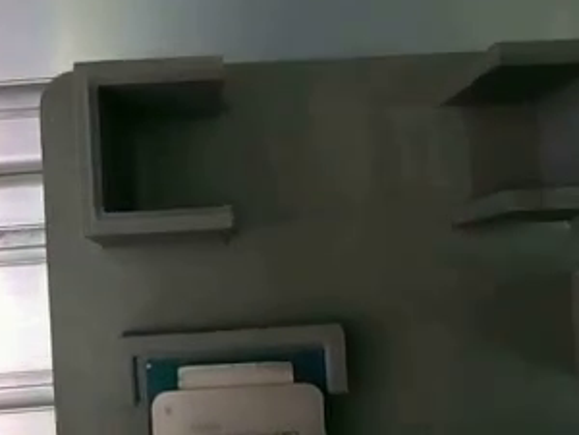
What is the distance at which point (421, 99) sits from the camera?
213 mm

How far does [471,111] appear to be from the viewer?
0.214 metres

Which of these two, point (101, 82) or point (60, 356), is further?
point (60, 356)

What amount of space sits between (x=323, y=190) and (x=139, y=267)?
2.09 inches

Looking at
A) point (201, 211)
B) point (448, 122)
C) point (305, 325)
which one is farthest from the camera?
point (448, 122)

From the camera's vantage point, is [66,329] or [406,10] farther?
[406,10]

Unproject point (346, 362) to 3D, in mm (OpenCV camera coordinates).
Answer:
(15, 39, 205)

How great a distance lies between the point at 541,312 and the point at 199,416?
0.097 meters

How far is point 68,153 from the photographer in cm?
20.0

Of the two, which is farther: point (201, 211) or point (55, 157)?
point (55, 157)

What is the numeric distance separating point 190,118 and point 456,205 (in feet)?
0.247

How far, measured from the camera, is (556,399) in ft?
0.697

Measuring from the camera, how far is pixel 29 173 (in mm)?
204

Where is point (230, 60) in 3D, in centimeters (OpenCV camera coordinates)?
(-1.7, -4.3, 21.2)

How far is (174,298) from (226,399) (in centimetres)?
3.1

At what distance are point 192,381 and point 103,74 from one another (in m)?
0.077

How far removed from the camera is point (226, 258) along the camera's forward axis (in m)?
0.203

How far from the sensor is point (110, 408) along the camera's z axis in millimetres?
195

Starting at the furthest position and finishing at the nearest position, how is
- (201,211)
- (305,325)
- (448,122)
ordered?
(448,122), (305,325), (201,211)

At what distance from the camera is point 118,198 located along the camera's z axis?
0.591 feet

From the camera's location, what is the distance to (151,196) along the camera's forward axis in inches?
7.94

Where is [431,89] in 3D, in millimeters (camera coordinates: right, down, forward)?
(38, -34, 213)

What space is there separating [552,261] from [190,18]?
0.120 m
